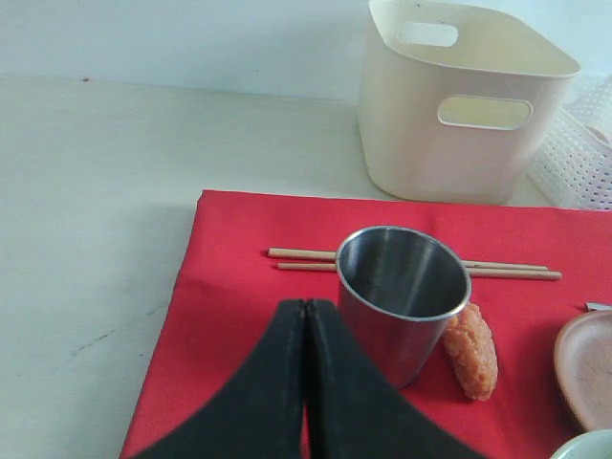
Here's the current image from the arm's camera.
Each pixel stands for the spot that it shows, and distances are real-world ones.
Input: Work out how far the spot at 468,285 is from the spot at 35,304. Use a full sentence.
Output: A string stretched from the spot at 468,285 to the spot at 35,304 would measure 11.3 inches.
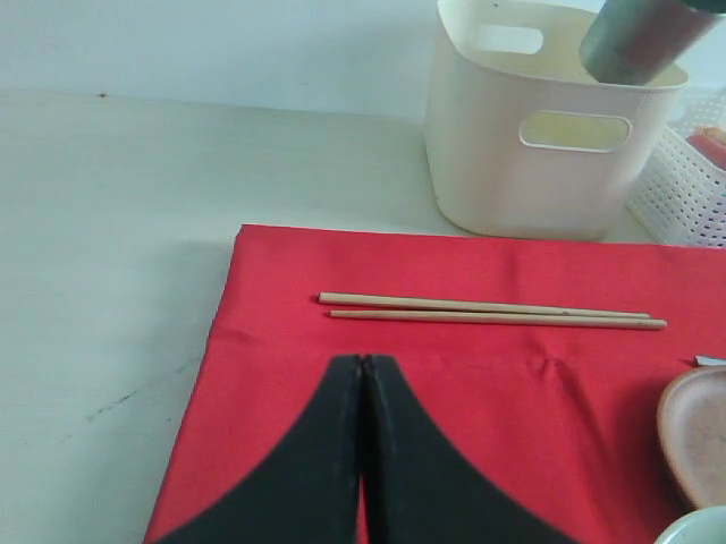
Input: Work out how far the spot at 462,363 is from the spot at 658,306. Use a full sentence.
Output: A string stretched from the spot at 462,363 to the spot at 658,306 would measure 6.3 inches.
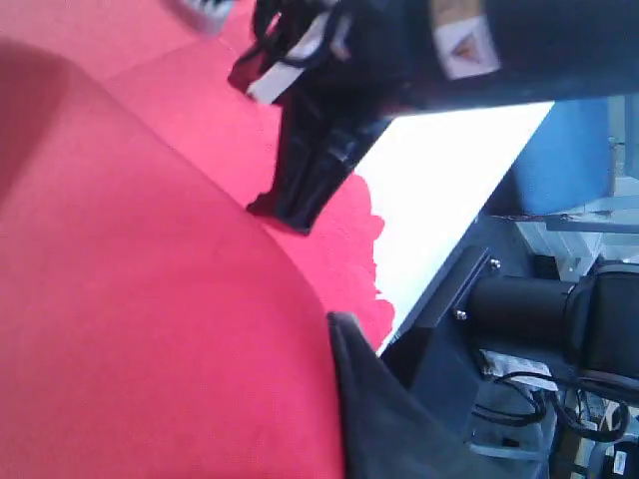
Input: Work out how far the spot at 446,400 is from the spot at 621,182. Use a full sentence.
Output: A string stretched from the spot at 446,400 to the spot at 621,182 would measure 54.1 inches.
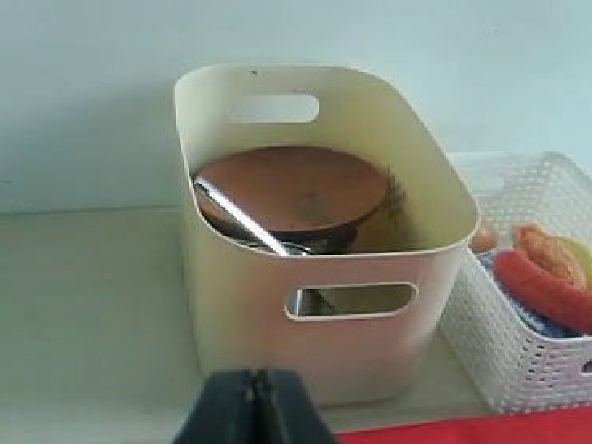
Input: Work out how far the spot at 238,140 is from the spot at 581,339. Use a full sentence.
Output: A string stretched from the spot at 238,140 to the spot at 581,339 would measure 12.2 inches.
